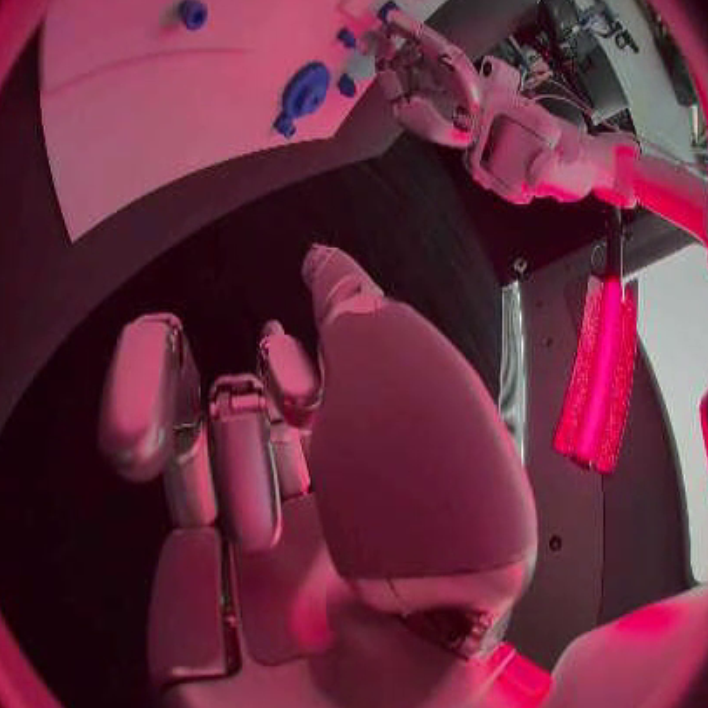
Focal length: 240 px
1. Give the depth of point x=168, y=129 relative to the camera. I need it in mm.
113 mm
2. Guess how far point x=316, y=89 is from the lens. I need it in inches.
7.4 in
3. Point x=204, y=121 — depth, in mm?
137 mm
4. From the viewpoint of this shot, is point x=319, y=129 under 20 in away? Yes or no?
Yes
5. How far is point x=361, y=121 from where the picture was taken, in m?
0.385 m
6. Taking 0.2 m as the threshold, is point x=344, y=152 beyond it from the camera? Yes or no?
Yes
